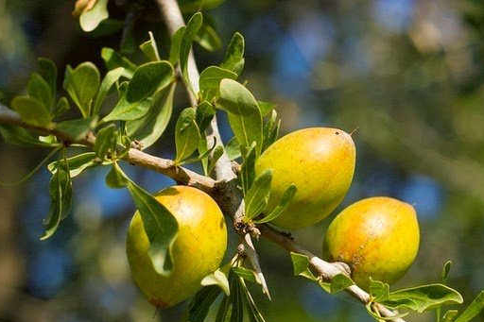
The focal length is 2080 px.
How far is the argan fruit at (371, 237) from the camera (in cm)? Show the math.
Opposite edges: (323, 243), (420, 243)
Actual size ≈ 2.4 cm
Apparent size = 420 - 323 = 97 px
Depth = focal length · actual size / apparent size = 2080 · 2.4 / 97 = 51.5 cm
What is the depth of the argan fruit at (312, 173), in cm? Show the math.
Opposite edges: (304, 128), (304, 228)
Actual size ≈ 2.4 cm
Apparent size = 228 - 128 = 100 px
Depth = focal length · actual size / apparent size = 2080 · 2.4 / 100 = 49.9 cm
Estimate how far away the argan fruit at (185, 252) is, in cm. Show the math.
Opposite edges: (173, 185), (173, 306)
Actual size ≈ 2.8 cm
Apparent size = 306 - 185 = 121 px
Depth = focal length · actual size / apparent size = 2080 · 2.8 / 121 = 48.1 cm
